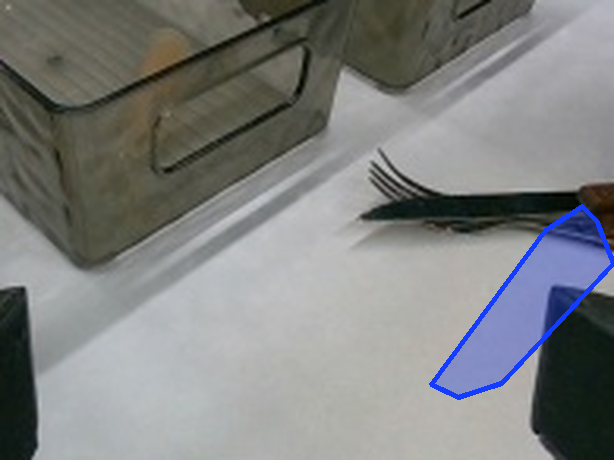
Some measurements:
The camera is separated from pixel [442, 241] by 11.8 inches.
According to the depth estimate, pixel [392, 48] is 14.2 inches from the camera.
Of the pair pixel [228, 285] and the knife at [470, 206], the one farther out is the knife at [470, 206].
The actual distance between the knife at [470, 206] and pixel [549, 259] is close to 1.6 inches.
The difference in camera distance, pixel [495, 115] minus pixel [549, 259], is 2.8 inches.
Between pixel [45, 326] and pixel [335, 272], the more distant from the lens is pixel [335, 272].
